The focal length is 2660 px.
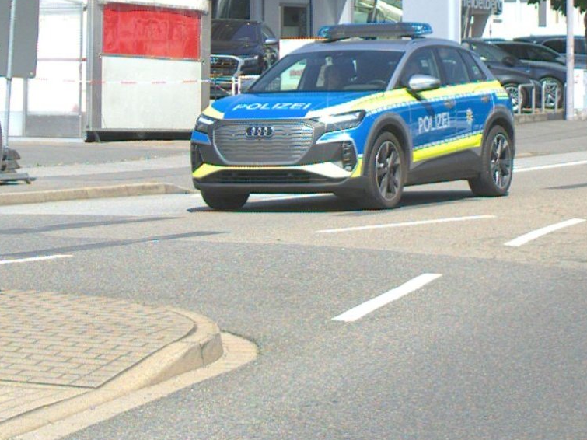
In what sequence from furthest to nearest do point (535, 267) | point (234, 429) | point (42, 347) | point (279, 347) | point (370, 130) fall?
point (370, 130) → point (535, 267) → point (279, 347) → point (42, 347) → point (234, 429)

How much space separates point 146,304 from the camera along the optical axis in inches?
558

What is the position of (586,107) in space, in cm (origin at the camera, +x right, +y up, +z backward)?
(651, 248, -5978)

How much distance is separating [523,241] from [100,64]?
21.2 m

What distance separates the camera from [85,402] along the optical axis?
11.1 meters

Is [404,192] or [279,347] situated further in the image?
[404,192]

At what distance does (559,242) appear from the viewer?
21003mm

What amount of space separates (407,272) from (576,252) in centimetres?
289

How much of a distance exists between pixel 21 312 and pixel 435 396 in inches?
100

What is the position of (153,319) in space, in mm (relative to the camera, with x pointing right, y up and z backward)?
(-697, -490, -13313)

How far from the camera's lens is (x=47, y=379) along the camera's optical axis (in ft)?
38.2

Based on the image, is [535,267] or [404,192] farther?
[404,192]

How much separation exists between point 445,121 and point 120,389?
14086mm

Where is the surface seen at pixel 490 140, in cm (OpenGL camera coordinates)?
(192, 78, -2611)

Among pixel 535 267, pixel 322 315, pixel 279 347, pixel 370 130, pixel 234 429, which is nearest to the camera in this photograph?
pixel 234 429

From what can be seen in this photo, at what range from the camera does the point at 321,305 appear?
1533 cm

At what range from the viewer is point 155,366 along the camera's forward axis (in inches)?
469

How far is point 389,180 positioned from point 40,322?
1176 cm

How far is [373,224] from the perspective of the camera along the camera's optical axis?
2254 cm

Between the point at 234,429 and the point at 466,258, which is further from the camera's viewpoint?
the point at 466,258

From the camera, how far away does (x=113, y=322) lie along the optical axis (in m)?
13.1

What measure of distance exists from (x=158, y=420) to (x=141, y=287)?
5163 millimetres

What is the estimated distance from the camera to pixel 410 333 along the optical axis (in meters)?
14.2
